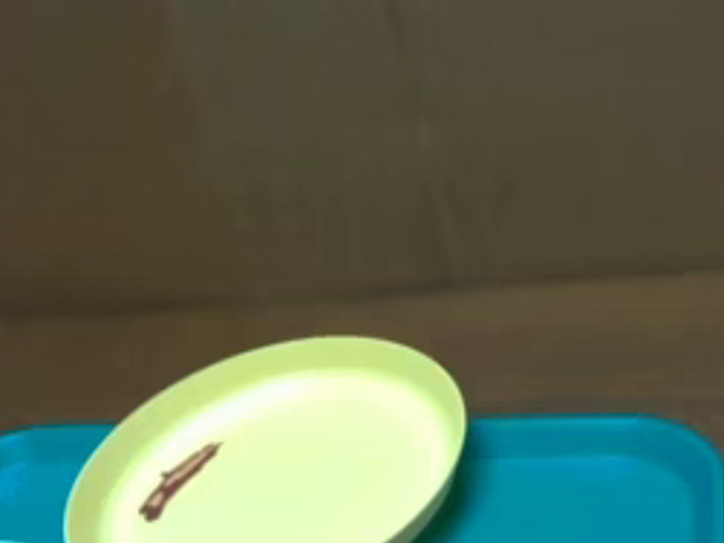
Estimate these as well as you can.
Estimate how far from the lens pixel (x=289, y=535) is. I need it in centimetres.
It's roughly 41.4 cm from the lens.
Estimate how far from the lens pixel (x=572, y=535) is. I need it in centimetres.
It's roughly 37.7 cm from the lens.
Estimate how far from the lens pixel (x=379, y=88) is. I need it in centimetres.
It's roughly 61.2 cm from the lens.
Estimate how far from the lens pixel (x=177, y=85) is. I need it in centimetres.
It's roughly 65.6 cm from the lens.
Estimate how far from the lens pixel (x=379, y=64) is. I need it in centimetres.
It's roughly 60.5 cm from the lens.
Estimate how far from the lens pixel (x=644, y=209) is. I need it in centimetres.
It's roughly 58.8 cm from the lens.
